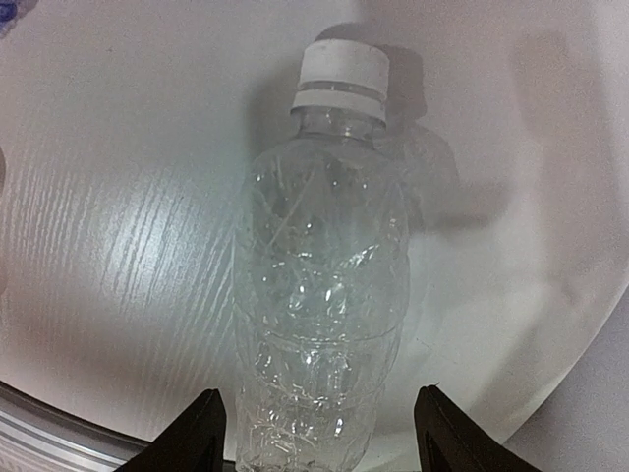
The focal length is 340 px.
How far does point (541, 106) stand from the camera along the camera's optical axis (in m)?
0.142

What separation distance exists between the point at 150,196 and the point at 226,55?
0.063 m

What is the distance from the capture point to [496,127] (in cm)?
14.2

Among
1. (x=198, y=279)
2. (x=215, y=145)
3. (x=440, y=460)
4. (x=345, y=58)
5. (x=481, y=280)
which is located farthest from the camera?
(x=481, y=280)

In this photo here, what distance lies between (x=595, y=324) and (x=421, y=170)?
27.7cm

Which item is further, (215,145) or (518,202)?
(518,202)

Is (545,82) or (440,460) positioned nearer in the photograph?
(440,460)

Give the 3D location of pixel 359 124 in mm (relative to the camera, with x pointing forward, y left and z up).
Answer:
(105, -14, 36)

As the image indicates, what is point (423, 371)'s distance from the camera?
0.199 m

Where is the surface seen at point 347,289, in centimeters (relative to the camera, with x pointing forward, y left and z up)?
(11.3, -1.1, -1.9)

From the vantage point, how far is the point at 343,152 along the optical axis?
10.6 cm

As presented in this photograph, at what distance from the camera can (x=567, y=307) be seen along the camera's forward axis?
0.214 m

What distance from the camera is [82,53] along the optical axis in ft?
0.314

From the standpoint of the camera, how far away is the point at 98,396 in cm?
16.0

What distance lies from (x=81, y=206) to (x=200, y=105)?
0.222 ft

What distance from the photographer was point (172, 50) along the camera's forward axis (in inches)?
4.12

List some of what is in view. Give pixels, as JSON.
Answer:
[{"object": "clear bottle", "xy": [324, 295]}]

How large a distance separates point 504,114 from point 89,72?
0.185m
